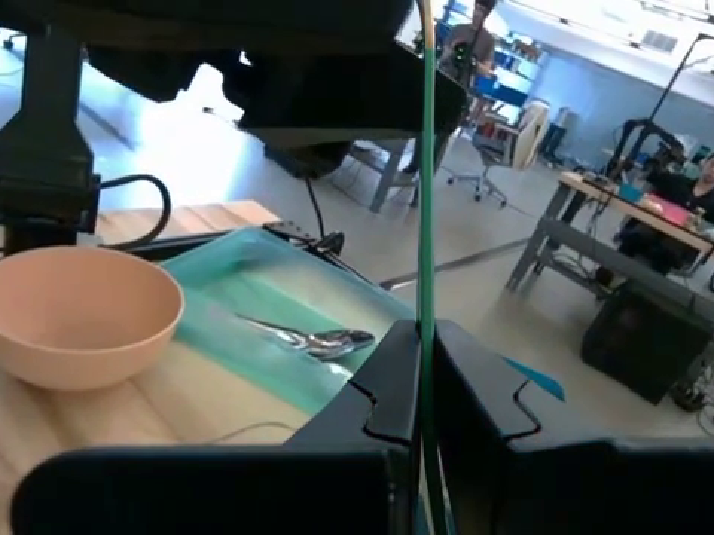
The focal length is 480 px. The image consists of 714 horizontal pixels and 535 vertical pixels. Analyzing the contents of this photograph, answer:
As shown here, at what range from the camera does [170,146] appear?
135.04 inches

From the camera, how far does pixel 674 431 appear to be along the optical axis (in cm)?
233.4

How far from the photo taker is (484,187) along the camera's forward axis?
4896 millimetres

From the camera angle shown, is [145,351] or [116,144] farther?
[116,144]

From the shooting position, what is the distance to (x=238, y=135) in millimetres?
4160

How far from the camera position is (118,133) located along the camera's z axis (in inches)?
130.78

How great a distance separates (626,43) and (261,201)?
410.7 cm

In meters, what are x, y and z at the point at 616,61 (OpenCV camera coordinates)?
(2.657, -2.111, 4.749)

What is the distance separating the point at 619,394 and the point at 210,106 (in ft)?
13.194

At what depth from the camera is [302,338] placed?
1.839 feet

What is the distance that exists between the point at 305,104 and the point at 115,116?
3985 millimetres

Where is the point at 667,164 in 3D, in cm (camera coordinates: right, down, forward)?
(198.5, -66.3, 295.4)

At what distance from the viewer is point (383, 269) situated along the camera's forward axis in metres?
2.903

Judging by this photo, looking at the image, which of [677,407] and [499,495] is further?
[677,407]

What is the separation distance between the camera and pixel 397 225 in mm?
3638

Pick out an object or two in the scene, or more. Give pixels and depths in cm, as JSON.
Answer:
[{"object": "peach bowl", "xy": [75, 315], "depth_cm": 45.8}]

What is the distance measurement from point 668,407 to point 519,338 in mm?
884

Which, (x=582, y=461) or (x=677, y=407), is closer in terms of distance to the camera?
(x=582, y=461)
